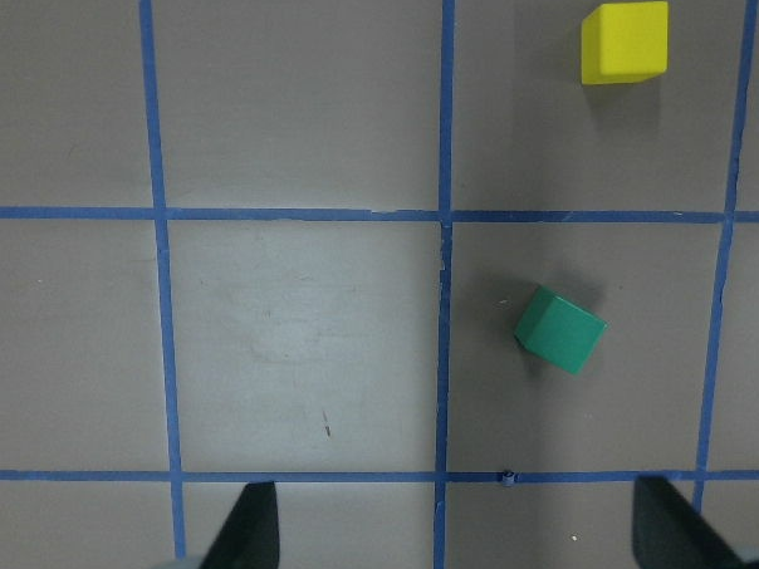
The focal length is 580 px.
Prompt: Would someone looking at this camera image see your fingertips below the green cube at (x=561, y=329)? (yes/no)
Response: yes

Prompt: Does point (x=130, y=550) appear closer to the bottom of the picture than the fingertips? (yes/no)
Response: yes

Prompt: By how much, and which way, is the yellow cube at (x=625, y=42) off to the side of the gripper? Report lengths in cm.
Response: 14 right

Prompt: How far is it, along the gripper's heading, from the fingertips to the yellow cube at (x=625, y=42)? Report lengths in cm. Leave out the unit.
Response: 29

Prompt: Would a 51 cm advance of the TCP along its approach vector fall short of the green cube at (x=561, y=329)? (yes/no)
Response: no

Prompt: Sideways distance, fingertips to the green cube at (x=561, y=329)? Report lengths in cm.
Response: 11 right

